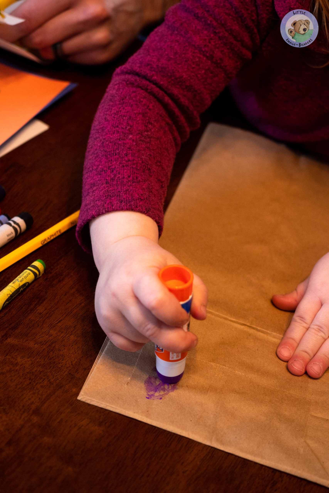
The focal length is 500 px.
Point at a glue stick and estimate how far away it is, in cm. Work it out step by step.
Location: (184, 297)
Opposite edges: (169, 382), (179, 265)
Apparent size = √((179 - 169)² + (382 - 265)²) = 117 px
Actual size ≈ 7.0 cm
Depth = focal length × actual size / apparent size = 500 × 7.0 / 117 = 29.9 cm
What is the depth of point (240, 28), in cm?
40.4
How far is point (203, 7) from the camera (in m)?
0.40
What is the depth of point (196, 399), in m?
0.33
